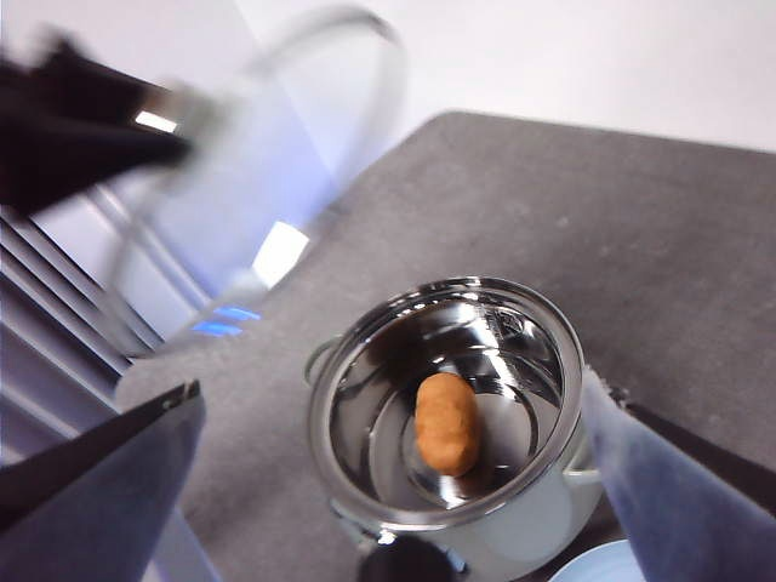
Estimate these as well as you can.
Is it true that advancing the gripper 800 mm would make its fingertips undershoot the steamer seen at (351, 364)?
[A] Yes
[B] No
B
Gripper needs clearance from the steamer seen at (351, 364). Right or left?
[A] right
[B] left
A
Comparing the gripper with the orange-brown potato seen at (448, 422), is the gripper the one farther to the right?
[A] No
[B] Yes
A
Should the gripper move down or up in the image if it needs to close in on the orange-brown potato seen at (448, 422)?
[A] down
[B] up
A
